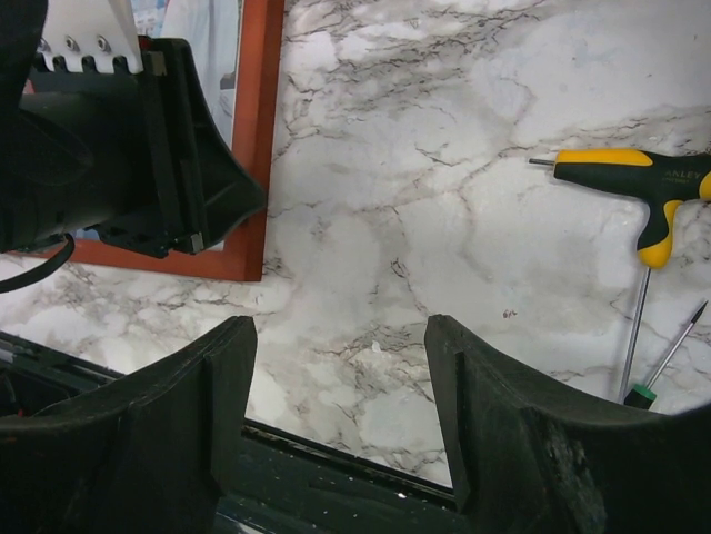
forward reach from fingertips to the small green screwdriver @ (667, 362):
19 millimetres
end effector lateral offset to the small green screwdriver @ (667, 362):
Right by 157 millimetres
